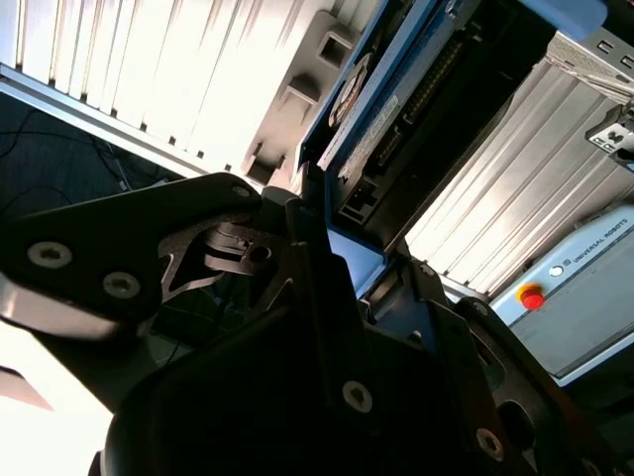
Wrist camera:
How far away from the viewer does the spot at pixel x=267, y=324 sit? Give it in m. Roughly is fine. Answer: 0.08
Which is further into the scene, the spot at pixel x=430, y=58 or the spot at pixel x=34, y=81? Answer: spot at pixel x=34, y=81
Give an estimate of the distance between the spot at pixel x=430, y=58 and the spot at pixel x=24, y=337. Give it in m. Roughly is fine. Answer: 0.12
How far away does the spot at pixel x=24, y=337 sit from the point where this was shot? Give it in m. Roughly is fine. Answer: 0.07
